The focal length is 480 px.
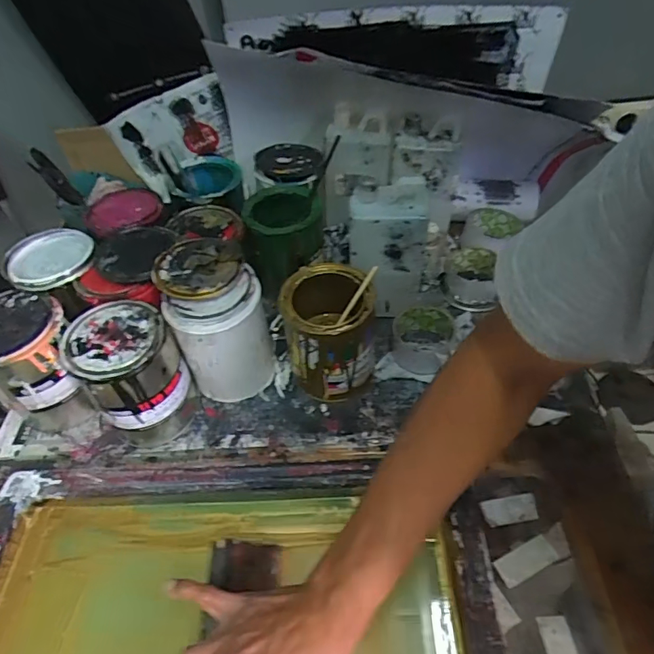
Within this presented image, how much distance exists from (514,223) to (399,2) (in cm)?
35.9

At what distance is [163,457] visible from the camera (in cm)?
57.9

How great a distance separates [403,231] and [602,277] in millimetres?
318

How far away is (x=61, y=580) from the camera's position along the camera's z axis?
1.612 feet

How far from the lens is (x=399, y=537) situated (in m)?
0.356

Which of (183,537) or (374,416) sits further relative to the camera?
(374,416)

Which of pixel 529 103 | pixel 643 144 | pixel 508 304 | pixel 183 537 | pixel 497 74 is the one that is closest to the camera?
pixel 643 144

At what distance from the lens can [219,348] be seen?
540 millimetres

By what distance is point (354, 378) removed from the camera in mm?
589

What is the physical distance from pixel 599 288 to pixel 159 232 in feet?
1.681

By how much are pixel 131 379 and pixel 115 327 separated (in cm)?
6.7

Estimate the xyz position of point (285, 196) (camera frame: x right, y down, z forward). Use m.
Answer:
(-0.060, -0.187, 0.690)

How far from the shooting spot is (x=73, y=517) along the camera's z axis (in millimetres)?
534

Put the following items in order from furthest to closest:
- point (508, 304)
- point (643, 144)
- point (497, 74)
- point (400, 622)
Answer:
point (497, 74)
point (400, 622)
point (508, 304)
point (643, 144)

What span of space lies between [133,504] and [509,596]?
0.405 m

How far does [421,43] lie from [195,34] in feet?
1.079

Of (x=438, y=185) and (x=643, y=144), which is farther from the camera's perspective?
(x=438, y=185)

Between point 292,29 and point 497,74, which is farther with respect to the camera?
point 497,74

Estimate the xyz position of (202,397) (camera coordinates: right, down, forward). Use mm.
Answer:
(-164, 93, 632)

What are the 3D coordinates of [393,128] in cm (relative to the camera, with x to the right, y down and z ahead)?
(9.6, -28.6, 69.1)

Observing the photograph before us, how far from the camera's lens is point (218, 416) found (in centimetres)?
61.5

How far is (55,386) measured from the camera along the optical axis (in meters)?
0.563

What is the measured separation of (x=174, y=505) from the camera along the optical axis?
1.746ft
